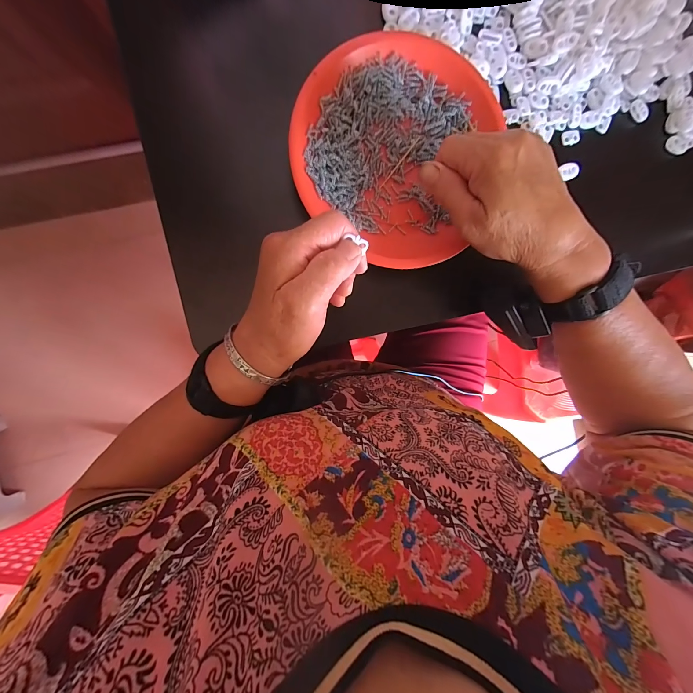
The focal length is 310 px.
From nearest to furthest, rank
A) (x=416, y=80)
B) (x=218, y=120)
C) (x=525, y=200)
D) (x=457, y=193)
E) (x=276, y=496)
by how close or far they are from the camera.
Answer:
(x=276, y=496)
(x=525, y=200)
(x=457, y=193)
(x=416, y=80)
(x=218, y=120)

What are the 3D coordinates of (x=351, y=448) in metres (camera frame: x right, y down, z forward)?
(0.004, 0.071, 0.212)

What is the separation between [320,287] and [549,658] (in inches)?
7.78

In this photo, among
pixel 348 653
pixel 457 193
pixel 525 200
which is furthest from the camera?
pixel 457 193

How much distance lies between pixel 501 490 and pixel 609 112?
38.6 centimetres

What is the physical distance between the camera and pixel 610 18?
0.29 meters

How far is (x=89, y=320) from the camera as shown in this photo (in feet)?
4.31

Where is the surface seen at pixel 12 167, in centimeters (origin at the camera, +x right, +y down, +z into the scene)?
(-119.8, -64.2, 109.5)

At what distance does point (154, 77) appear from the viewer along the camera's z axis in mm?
380

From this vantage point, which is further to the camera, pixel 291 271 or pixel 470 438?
pixel 470 438

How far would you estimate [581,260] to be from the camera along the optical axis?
0.22 metres

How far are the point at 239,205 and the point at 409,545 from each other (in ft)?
1.85

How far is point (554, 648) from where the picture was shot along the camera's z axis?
4.97 inches

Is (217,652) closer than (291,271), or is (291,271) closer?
(217,652)

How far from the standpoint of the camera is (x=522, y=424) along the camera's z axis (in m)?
0.70

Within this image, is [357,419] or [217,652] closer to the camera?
[217,652]

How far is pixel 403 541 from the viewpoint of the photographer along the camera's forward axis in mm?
172

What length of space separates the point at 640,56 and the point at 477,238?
0.922 feet

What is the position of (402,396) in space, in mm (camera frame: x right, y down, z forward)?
(57, 51, 311)

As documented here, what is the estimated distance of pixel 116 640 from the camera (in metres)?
0.13

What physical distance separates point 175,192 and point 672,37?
1.999 feet

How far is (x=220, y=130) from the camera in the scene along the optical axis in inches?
18.32

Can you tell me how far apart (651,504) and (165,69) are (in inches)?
25.41
